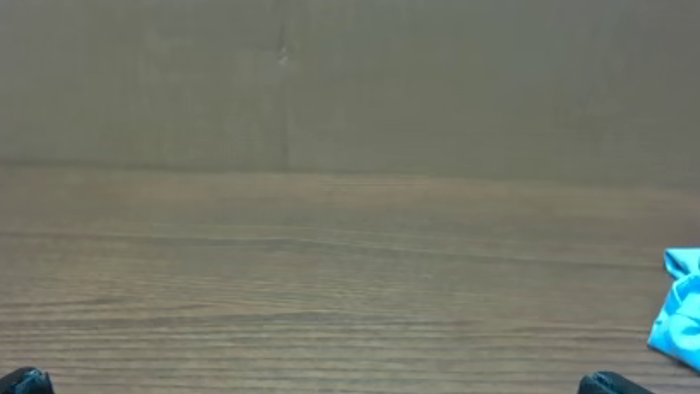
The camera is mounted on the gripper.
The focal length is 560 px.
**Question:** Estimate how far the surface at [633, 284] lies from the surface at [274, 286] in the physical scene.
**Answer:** 28.4 centimetres

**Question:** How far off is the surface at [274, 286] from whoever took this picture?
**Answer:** 44.3 centimetres

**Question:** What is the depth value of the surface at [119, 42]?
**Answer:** 59.3 centimetres

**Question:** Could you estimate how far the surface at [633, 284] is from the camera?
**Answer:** 45.3 centimetres

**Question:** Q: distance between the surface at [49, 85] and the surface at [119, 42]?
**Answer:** 10.8 centimetres

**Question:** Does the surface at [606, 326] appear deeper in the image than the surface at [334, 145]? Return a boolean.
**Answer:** false

